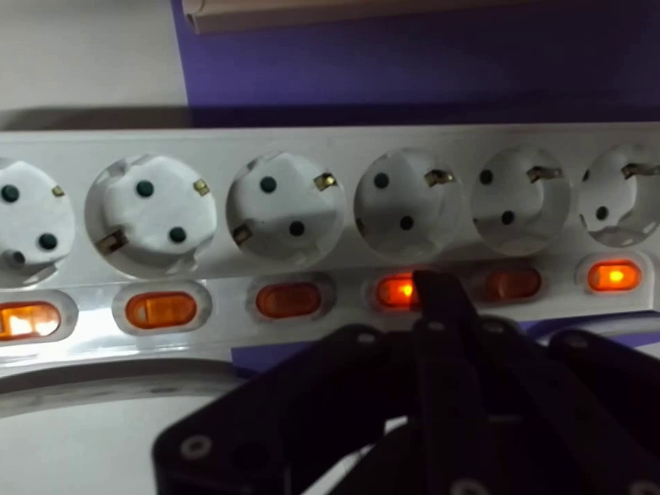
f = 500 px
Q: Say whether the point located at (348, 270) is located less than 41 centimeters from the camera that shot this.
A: yep
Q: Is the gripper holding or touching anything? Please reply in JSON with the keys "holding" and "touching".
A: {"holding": null, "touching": "possibly a switch on the power strip, but contact isn't clear"}
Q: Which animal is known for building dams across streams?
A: The beaver
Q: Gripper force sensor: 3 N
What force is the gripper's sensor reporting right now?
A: The gripper force sensor reads 3 N.
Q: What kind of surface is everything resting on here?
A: A pale surface with a purple area
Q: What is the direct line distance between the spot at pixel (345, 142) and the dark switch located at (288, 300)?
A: approx. 5.7 centimeters
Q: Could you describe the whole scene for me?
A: A long white power strip with a row of round sockets runs across the view, and each socket in view is empty. Below the sockets is a row of orange switches, some of them glowing. A black gripper reaches in from the bottom, over a pale and purple background.
